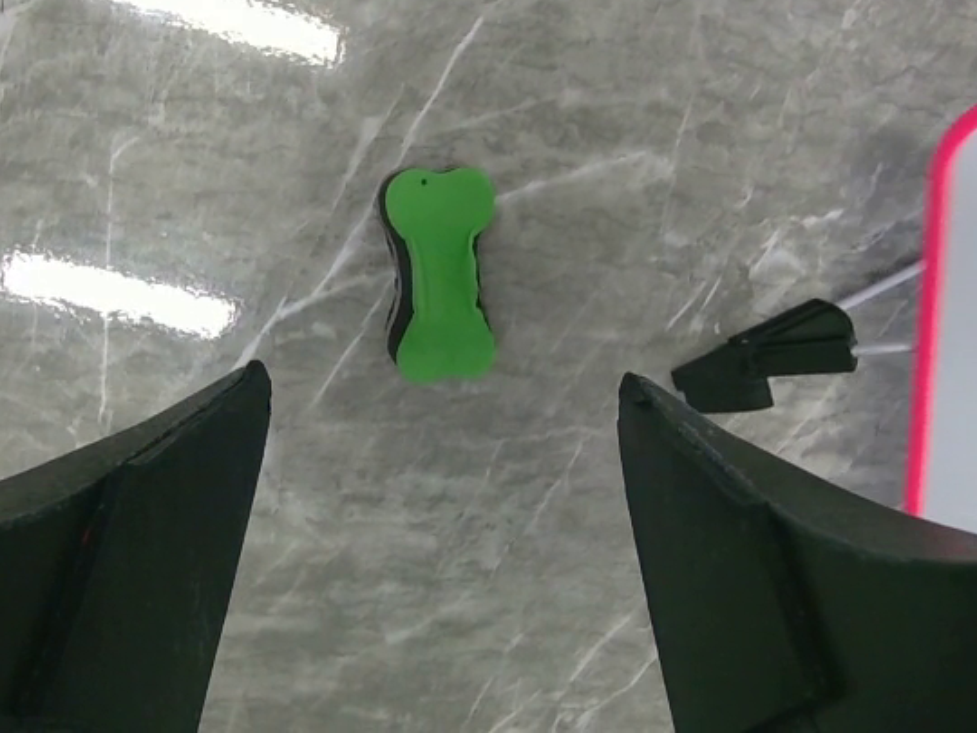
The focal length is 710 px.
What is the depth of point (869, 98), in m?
0.278
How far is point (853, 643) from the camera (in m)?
0.064
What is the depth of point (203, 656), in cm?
11.6
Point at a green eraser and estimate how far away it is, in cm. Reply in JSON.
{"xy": [435, 216], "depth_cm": 23.5}
